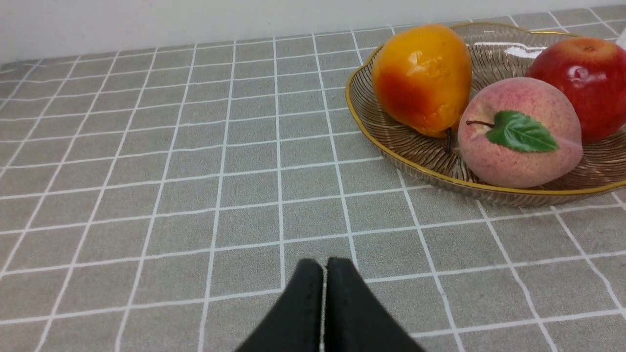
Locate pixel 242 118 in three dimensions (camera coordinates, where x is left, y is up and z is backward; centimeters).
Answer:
(7.0, 6.1, -42.7)

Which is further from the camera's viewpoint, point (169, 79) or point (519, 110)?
point (169, 79)

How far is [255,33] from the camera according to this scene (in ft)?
1.811

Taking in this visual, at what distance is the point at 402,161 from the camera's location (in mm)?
315

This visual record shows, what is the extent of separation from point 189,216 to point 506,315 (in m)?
0.222

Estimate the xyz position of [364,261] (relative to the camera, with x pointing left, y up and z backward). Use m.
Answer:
(-0.032, -0.052, -0.288)

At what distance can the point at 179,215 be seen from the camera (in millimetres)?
330

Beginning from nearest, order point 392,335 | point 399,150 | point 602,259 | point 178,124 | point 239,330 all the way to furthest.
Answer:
point 392,335 → point 239,330 → point 602,259 → point 399,150 → point 178,124

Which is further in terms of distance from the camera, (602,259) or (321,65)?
(321,65)

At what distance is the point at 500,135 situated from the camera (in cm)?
28.5

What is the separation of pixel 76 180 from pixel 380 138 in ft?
0.841

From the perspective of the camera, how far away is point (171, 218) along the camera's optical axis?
32.8 cm

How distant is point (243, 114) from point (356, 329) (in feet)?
1.222

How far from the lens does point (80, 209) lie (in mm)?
342

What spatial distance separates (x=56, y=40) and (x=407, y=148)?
1.483 ft

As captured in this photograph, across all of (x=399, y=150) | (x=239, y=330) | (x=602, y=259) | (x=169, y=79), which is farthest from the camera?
(x=169, y=79)

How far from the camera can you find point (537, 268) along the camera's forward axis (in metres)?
0.277

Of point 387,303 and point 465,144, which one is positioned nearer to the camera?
point 387,303

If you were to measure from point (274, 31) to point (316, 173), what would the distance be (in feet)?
0.879

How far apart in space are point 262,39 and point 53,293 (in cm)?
38.8

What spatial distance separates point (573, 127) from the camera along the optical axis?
10.88 inches

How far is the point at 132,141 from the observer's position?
408 millimetres

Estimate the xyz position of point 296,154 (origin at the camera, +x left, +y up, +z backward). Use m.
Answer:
(0.016, 0.023, -0.378)
